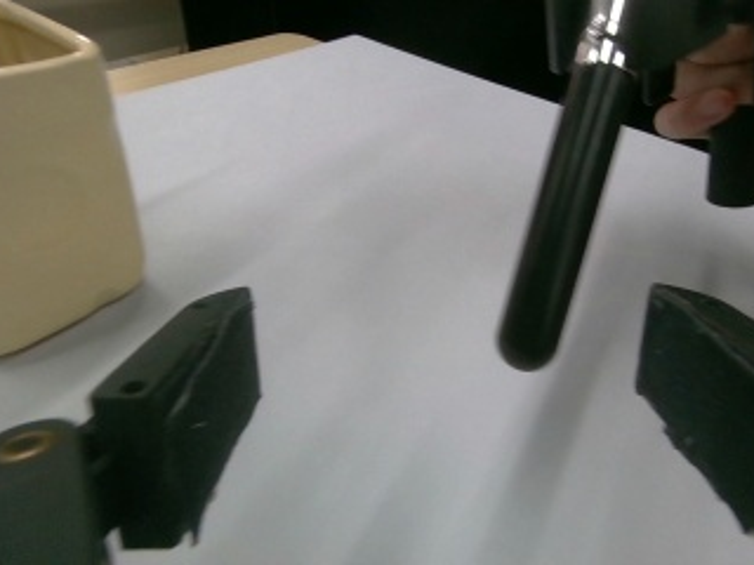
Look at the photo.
Horizontally, relative to the handle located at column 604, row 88, is the cream square cup left or right in the picture?
Answer: Left
On screen, relative to the handle, is the cream square cup up or down?
Answer: Down
Is a gripper opening of 3 cm too small to fit around the handle? Yes or no?
Answer: No
